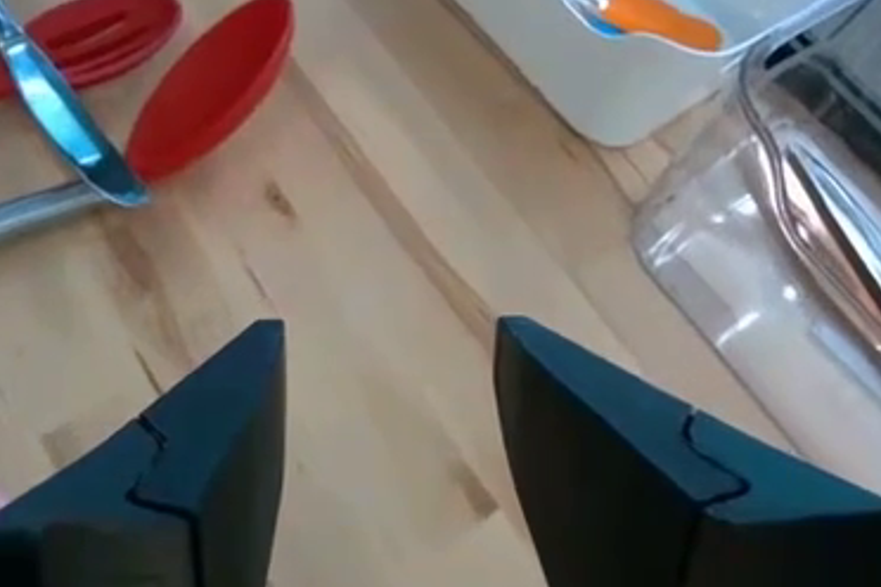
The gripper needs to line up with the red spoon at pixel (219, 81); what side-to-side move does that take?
Left: 5.8 centimeters

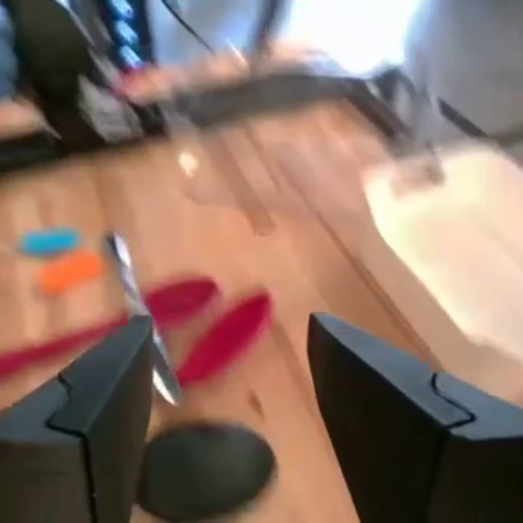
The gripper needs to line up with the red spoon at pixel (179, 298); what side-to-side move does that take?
Left: 2.5 centimeters

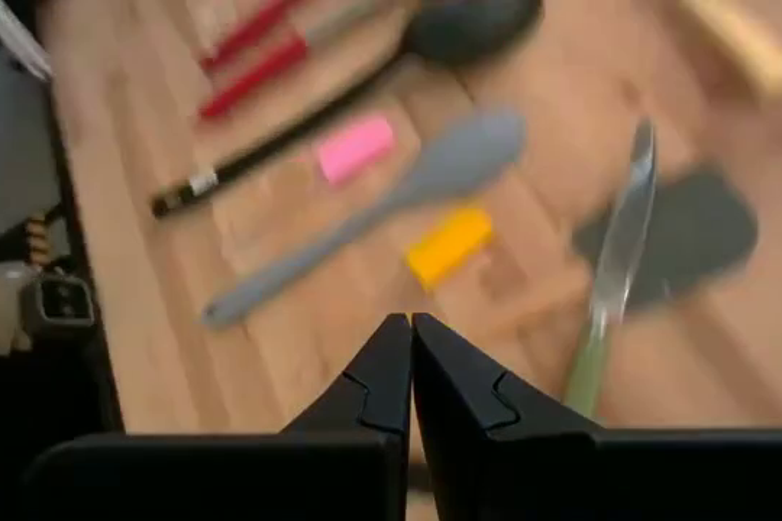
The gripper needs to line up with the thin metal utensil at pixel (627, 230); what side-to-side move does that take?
Right: 13.5 centimeters

